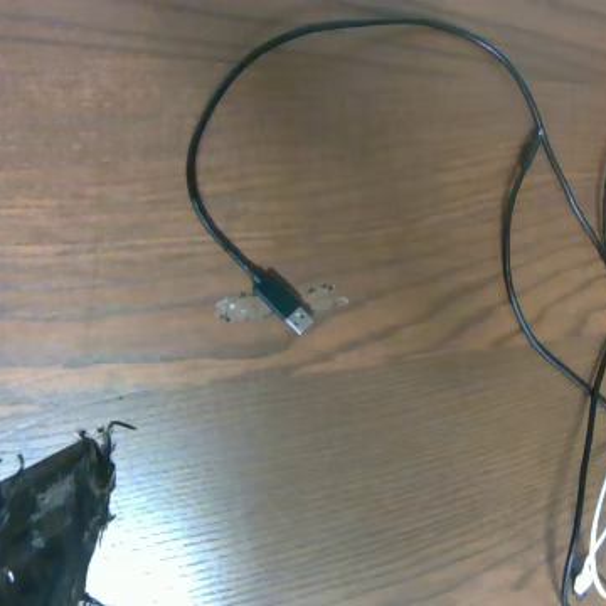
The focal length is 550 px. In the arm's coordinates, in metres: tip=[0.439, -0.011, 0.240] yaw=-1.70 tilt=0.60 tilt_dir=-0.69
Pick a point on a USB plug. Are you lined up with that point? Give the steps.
USB plug: at (271, 287)
Spot straight below the gripper: (230, 384)
Gap right in the image ≈ 0.023 m
Gap up in the image ≈ 0.058 m
Image right, in the arm's axes = (cos(yaw), sin(yaw)) = (cos(-1.70), sin(-1.70)) = (-0.129, -0.992)
Image up, in the arm's axes = (-sin(yaw), cos(yaw)) = (0.992, -0.129)
Move = gap right · image right + gap up · image up = 0.023 · (-0.129, -0.992) + 0.058 · (0.992, -0.129) = (0.055, -0.030) m
Goal = tip + move = (0.439, -0.011) + (0.055, -0.030) = (0.494, -0.041) m
Length of the move = √(0.055² + (-0.030)²) = 0.063 m
Lined up (within 0.02 m)? 0.063 ≥ 0.02, so no
